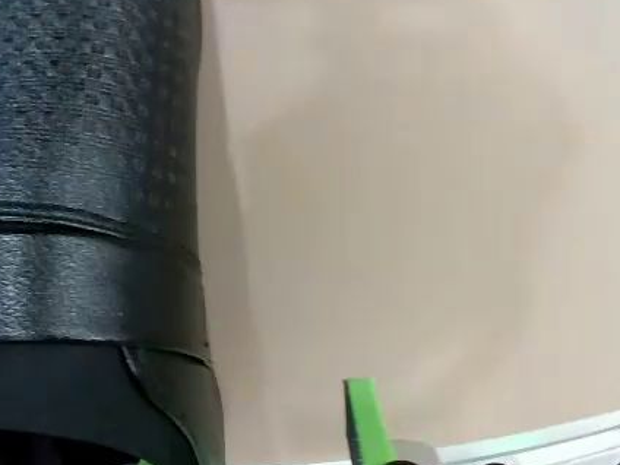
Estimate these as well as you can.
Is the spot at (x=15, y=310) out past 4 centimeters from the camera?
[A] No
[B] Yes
B
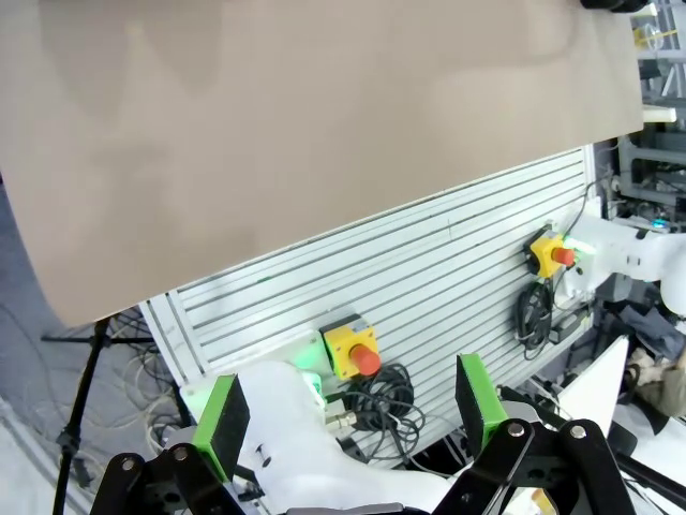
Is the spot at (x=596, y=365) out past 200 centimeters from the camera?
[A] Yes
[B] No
B
